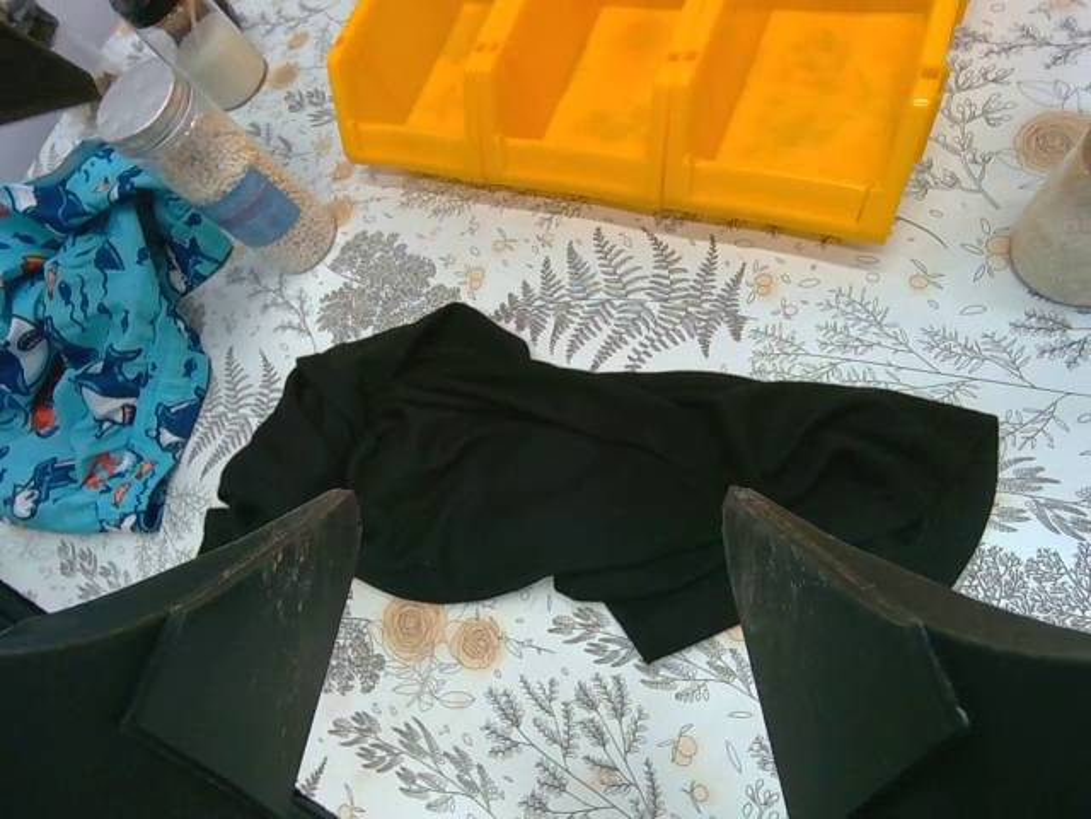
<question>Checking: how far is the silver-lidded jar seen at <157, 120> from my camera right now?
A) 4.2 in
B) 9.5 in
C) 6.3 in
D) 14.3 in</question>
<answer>D</answer>
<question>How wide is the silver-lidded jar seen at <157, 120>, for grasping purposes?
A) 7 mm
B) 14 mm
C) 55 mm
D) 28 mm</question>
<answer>C</answer>
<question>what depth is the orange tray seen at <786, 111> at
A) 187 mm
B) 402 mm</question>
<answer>B</answer>
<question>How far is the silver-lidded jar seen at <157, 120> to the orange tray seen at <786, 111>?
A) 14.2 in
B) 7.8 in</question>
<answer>A</answer>
